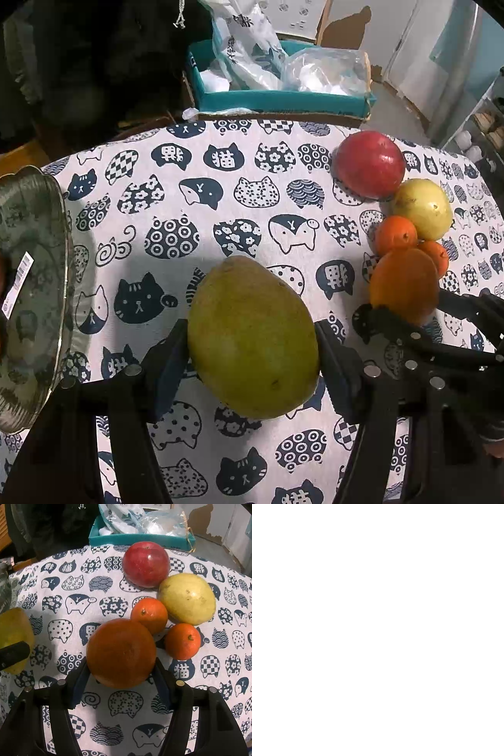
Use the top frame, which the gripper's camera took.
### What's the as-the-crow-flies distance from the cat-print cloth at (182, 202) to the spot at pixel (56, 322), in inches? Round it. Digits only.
6

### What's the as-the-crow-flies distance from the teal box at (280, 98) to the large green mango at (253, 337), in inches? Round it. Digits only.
15

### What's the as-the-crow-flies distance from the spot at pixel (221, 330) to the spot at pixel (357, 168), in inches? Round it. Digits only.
8

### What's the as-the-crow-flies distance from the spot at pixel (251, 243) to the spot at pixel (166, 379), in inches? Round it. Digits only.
5

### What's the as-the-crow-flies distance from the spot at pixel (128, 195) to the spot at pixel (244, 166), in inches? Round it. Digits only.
4

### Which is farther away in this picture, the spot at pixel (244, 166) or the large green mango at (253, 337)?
spot at pixel (244, 166)

